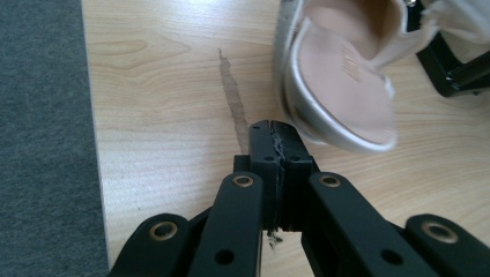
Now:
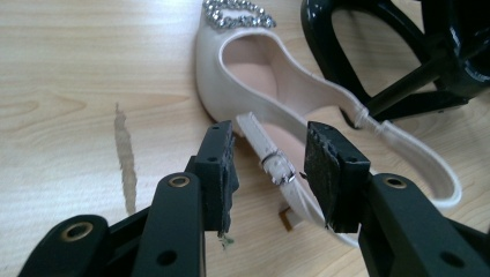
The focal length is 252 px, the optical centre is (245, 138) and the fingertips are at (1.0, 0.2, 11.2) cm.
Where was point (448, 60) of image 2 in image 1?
out of view
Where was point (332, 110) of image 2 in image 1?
[419, 74]
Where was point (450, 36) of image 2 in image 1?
out of view
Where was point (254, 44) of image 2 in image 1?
out of view
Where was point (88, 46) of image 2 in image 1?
out of view
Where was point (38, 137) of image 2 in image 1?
[151, 77]
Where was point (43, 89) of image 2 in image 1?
[148, 29]
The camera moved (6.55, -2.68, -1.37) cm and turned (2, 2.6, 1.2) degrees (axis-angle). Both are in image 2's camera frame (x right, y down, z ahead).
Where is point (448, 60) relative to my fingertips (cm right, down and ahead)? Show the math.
In image 1: out of view, so can't triangulate
Depth ≈ 18.6 cm
Right of the camera ≈ 15.2 cm
Down from the camera ≈ -5.8 cm
From the fingertips = (right, down, depth) - fingertips = (15.2, -5.8, 18.6) - (1.0, 0.2, 11.2) = (14.2, -6.0, 7.4) cm
Is that point where the fingertips would close? no
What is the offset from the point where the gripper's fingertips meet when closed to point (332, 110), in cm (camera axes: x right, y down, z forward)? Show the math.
In image 1: (419, 74)
Lens distortion: small
With the camera's turn undone = (419, 74) rotated by (-2, -2.6, -1.2) degrees = (400, 82)
Parallax in x = 400 - 332 = 68 px
Pixels from centre = 400 - 245 = 155 px
Depth = (focal length × move right - pixels from centre × move ahead) / parallax = (252 × 6.55 - 155 × (-1.37)) / 68 = (1650.6 - (-212.35)) / 68 = 1862.95 / 68 = 27.4 cm
Right of the camera = (x - centre x) × depth / focal length = (332 - 245) × 27.4 / 252 = 9.5 cm
Down from the camera = (y - centre y) × depth / focal length = (110 - 138) × 27.4 / 252 = -3.0 cm
From the fingertips = (right, down, depth) - fingertips = (9.5, -3.0, 27.4) - (1.0, 0.2, 11.2) = (8.5, -3.2, 16.2) cm
Is that point where the fingertips would close? no
